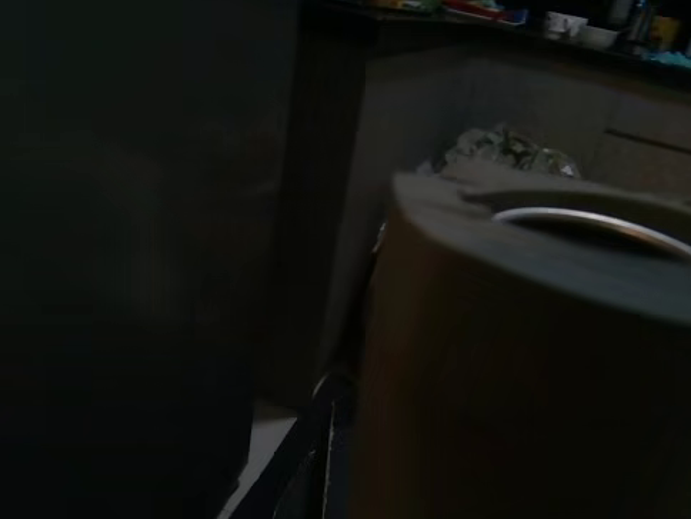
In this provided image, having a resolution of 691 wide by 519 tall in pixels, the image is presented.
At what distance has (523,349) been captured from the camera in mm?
59

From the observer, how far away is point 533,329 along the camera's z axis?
0.193 feet

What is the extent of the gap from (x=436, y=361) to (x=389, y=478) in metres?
0.018

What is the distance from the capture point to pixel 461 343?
62 millimetres

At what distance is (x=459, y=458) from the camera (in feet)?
0.214

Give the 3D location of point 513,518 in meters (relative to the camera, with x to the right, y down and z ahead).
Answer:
(0.019, 0.029, 0.064)

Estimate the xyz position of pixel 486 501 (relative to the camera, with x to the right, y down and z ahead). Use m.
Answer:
(0.016, 0.028, 0.065)

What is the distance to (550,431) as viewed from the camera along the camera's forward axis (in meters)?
0.060

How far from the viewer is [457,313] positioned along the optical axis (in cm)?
6.2

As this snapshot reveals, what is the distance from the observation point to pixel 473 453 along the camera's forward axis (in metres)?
0.064

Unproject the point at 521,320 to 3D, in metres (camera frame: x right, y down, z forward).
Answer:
(0.018, 0.006, 0.059)

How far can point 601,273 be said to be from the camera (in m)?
0.061

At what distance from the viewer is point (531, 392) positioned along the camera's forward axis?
60mm

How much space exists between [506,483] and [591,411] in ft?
0.043

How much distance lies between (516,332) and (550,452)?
1.4 centimetres
